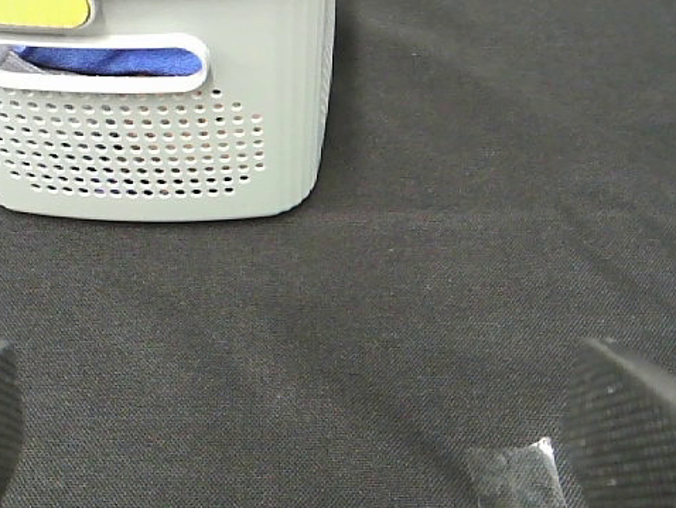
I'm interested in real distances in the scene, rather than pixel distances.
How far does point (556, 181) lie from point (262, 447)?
10.83 inches

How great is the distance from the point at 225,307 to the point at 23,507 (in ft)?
0.49

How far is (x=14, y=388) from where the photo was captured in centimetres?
11.7

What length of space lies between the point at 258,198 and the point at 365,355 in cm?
12.4

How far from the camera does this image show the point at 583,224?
1.564 ft

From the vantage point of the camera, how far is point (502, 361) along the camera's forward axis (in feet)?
1.36

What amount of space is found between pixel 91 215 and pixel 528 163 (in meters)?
0.31

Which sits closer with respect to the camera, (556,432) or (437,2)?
(556,432)

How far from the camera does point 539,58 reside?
0.58 metres

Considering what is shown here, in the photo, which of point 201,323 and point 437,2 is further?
point 437,2

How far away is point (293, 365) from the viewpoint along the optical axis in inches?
16.03

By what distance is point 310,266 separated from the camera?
449 millimetres

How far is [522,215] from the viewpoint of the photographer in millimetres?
480

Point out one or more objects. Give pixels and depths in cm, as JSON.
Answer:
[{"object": "basket", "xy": [143, 125], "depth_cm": 39.9}]

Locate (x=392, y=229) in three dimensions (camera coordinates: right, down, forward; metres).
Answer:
(0.036, -0.016, 0.469)

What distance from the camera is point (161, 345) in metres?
0.41

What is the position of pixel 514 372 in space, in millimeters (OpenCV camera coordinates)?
(99, 67, 410)
